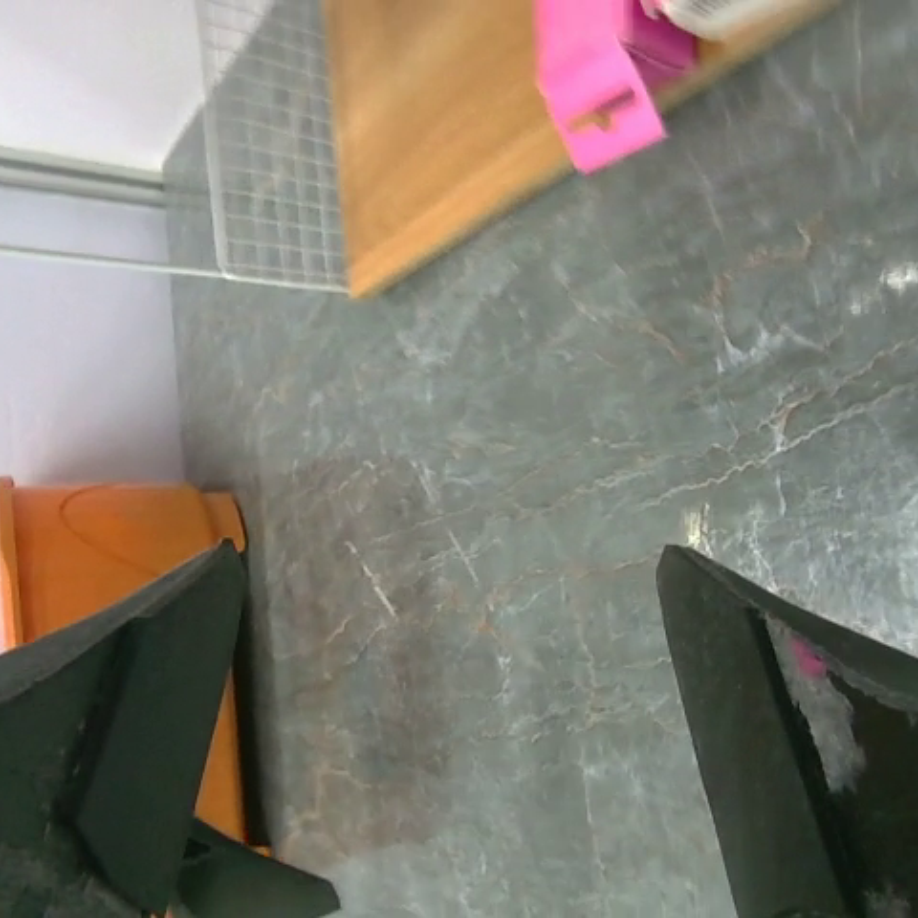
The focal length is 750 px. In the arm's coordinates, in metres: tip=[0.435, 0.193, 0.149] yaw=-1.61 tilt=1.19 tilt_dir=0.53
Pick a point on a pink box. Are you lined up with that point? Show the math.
Pink box: at (605, 52)
Spot straight below the gripper: (787, 533)
Gap right in the picture ≈ -0.022 m
Gap up in the picture ≈ 0.140 m
Picture right, in the arm's axes = (cos(yaw), sin(yaw)) = (cos(-1.61), sin(-1.61)) = (-0.039, -0.999)
Picture up, in the arm's axes = (-sin(yaw), cos(yaw)) = (0.999, -0.039)
Move = gap right × picture right + gap up × picture up = -0.022 × (-0.039, -0.999) + 0.140 × (0.999, -0.039) = (0.141, 0.017) m
Goal = tip + move = (0.435, 0.193) + (0.141, 0.017) = (0.576, 0.210) m
Length of the move = √(0.141² + 0.017²) = 0.142 m
Lined up (within 0.02 m)? 0.142 ≥ 0.02, so no
